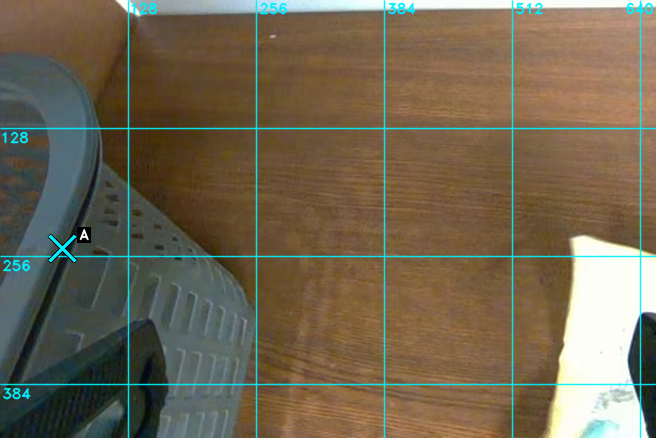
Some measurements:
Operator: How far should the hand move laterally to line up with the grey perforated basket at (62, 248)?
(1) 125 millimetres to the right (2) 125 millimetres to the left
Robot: (2)
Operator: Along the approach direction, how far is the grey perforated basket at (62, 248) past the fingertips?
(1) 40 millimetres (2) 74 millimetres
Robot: (2)
